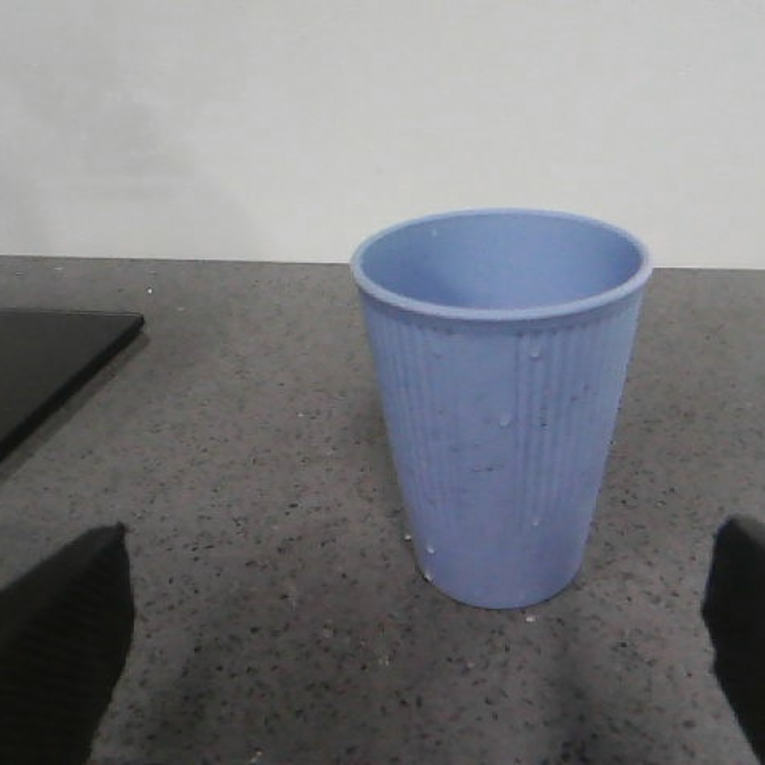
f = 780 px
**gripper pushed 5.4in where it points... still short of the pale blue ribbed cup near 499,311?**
no

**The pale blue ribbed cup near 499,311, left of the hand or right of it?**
I'd say right.

